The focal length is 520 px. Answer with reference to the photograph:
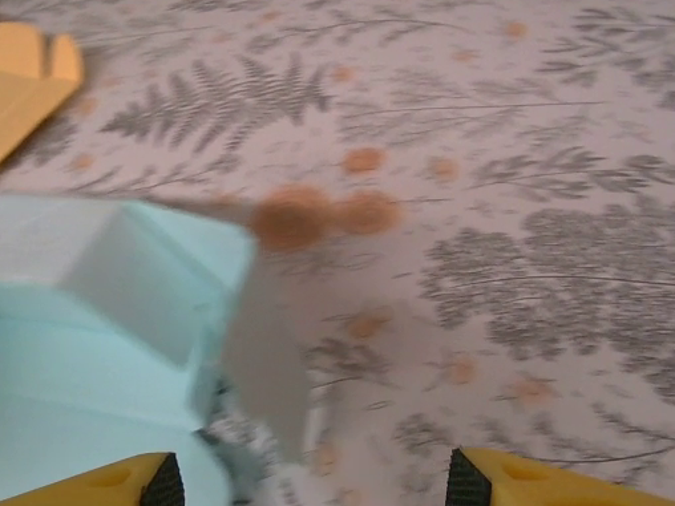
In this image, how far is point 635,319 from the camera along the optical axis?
0.232m

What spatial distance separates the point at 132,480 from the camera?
7.5cm

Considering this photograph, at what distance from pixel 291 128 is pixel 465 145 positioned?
0.106 meters

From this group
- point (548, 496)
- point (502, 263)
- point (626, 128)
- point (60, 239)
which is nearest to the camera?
point (548, 496)

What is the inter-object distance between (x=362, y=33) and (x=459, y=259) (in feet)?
0.656

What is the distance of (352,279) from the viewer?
10.22 inches

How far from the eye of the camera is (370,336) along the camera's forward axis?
241 mm

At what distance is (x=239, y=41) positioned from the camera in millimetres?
388

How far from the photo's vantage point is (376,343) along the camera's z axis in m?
0.239

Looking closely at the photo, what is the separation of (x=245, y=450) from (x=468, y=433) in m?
0.094

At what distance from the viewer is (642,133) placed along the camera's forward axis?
29.2cm

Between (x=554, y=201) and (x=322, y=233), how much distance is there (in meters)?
0.121

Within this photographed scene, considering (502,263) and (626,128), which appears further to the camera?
(626,128)

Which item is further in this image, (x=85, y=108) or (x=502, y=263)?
(x=85, y=108)

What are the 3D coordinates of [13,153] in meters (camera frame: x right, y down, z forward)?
(-0.223, -0.069, 0.347)

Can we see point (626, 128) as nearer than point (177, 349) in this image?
No

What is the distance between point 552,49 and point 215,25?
0.800ft

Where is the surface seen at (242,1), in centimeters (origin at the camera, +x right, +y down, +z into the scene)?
(-7.6, -20.1, 41.8)

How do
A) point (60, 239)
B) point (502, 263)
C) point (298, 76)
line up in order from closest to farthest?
point (60, 239) → point (502, 263) → point (298, 76)

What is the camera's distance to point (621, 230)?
0.848 ft

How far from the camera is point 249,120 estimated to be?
1.105 ft

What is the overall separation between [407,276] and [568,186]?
3.91 inches

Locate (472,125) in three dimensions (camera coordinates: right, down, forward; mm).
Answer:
(78, -74, 311)
